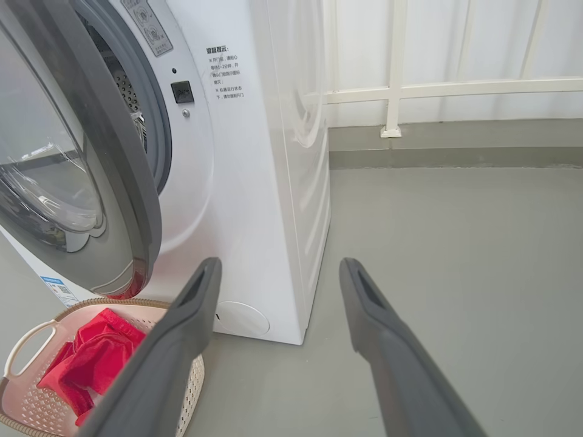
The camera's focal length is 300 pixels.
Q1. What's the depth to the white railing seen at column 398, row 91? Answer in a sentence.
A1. From where the picture was taken, the white railing seen at column 398, row 91 is about 93.4 centimetres away.

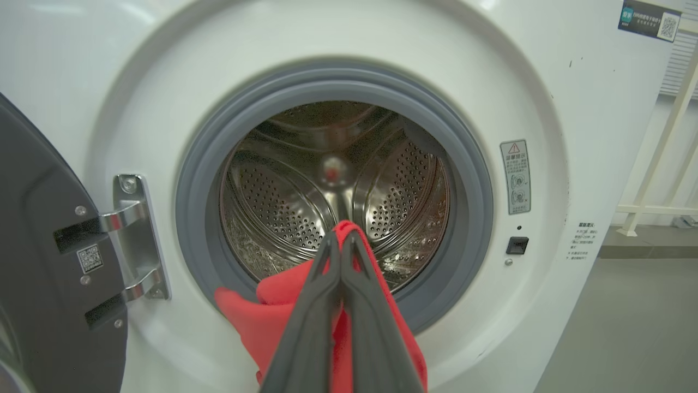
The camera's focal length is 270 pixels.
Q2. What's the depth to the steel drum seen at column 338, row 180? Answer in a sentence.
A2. From where the picture was taken, the steel drum seen at column 338, row 180 is about 54.5 centimetres away.

